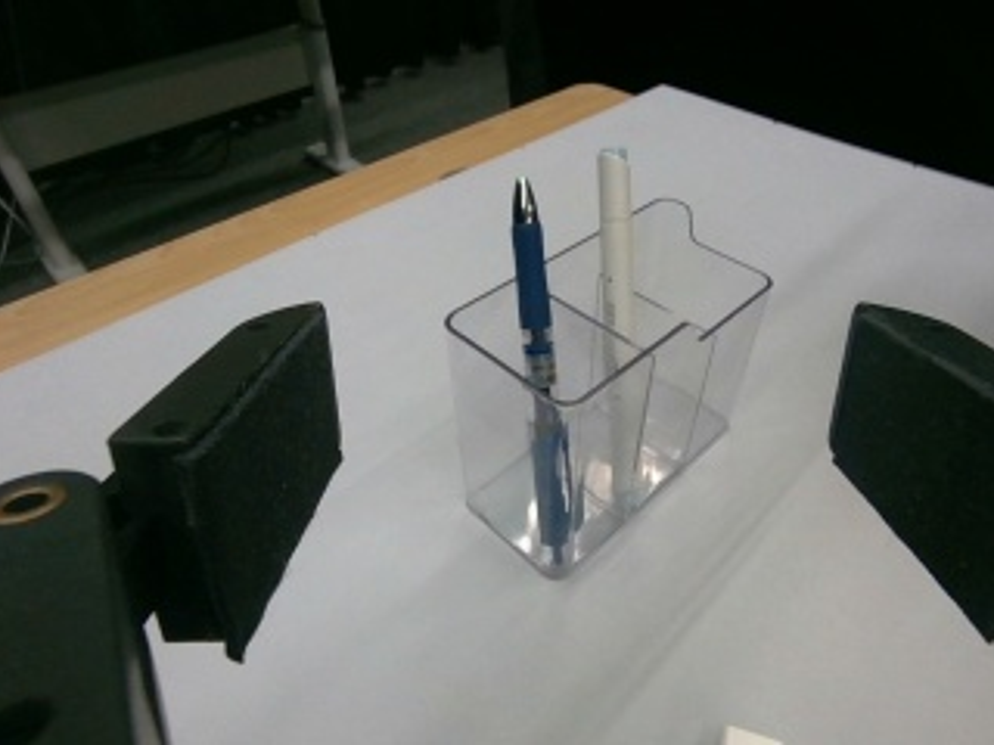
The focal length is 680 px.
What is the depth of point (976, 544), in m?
0.080
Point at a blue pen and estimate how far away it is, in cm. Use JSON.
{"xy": [526, 231], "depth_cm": 24.2}
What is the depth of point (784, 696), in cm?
24.1
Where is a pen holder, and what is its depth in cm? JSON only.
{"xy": [573, 451], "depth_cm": 22.1}
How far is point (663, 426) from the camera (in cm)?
26.5
